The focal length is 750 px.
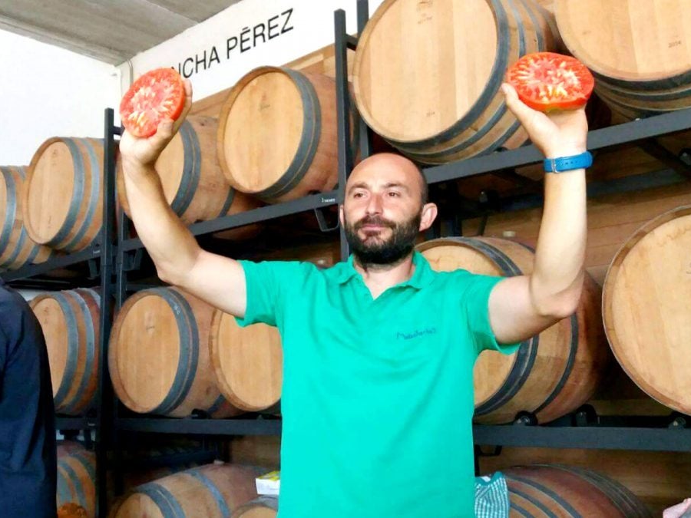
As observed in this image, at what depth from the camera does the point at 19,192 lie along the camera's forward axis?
4.55 m

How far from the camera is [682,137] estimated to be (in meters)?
2.67

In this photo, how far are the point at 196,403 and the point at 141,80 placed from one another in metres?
2.17

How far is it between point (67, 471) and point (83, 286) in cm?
162

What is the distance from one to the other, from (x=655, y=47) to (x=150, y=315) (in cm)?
250

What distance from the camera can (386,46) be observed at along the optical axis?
2803mm

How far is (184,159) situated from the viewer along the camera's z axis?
353 centimetres

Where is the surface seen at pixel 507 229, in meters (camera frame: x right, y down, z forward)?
(0.74, -0.13, 3.47)

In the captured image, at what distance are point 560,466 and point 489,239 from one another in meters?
0.94

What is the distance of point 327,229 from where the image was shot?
3.15 meters

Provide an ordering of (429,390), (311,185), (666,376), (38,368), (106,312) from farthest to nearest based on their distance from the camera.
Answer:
(106,312) → (311,185) → (38,368) → (666,376) → (429,390)

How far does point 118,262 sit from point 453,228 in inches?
73.1

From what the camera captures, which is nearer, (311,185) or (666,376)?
(666,376)

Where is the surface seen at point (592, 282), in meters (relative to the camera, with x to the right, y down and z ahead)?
(0.85, 0.08, 2.62)

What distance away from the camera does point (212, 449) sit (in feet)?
14.4

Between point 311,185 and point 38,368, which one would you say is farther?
point 311,185

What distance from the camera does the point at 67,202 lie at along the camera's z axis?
4152mm

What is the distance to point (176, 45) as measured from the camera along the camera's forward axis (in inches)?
224

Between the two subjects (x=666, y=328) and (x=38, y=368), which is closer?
(x=666, y=328)

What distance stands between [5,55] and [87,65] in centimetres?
69

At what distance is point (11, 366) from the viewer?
7.99 ft

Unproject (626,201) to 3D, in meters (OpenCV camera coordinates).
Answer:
(1.17, -0.24, 3.16)

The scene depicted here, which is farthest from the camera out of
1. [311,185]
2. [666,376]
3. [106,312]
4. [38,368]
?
[106,312]
